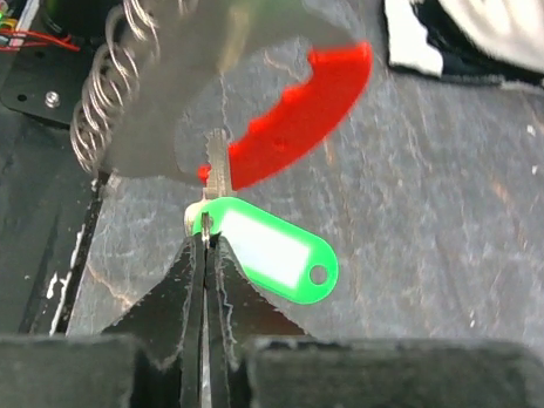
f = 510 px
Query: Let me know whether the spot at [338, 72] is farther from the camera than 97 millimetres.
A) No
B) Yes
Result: B) Yes
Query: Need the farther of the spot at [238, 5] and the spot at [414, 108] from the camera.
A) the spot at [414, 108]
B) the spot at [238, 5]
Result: A) the spot at [414, 108]
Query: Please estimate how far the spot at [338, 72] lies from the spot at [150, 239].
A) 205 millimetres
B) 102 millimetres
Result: A) 205 millimetres
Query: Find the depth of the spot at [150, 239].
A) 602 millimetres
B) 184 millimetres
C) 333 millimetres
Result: C) 333 millimetres
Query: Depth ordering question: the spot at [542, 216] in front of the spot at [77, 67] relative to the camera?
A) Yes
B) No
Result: B) No
